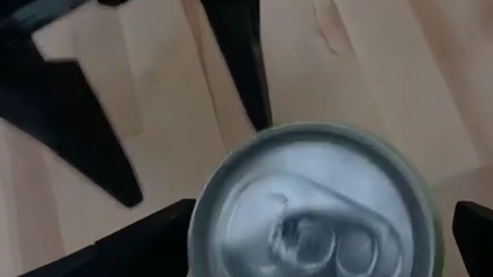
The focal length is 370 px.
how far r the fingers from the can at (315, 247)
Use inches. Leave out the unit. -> 1.1
